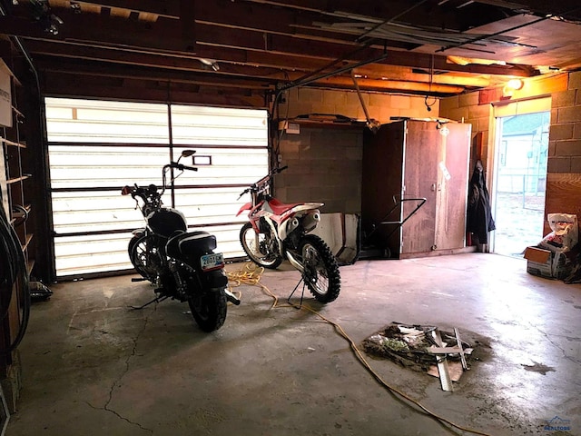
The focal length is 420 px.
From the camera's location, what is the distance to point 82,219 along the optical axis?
5000mm

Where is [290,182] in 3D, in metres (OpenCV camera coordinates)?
(0.01, -0.52, 6.14)

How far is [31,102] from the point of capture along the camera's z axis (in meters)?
4.55

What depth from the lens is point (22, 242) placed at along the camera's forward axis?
13.2ft

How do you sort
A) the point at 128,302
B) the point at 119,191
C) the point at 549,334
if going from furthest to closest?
the point at 119,191 > the point at 128,302 > the point at 549,334

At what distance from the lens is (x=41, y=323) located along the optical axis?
3475 mm

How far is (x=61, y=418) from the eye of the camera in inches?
84.8

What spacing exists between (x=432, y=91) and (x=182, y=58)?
3.83m

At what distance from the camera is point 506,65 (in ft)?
17.3

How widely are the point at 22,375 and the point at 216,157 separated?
11.9 ft

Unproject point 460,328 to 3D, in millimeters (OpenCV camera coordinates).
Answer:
(1336, 865, 3320)

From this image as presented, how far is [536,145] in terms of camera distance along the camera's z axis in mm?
9797

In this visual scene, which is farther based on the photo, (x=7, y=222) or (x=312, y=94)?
(x=312, y=94)

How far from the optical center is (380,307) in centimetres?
383

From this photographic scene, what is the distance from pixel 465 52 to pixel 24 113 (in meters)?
4.59

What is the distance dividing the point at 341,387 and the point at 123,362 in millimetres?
1428

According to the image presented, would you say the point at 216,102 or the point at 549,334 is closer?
the point at 549,334

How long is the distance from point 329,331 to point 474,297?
5.67 ft

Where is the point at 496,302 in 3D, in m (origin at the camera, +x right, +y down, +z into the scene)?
(1.93, 0.80, 3.97)

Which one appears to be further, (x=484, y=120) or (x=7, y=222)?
(x=484, y=120)

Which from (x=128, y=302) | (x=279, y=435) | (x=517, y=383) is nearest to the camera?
(x=279, y=435)

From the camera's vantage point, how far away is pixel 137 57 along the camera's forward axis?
15.0 feet

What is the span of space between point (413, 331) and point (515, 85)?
13.8ft
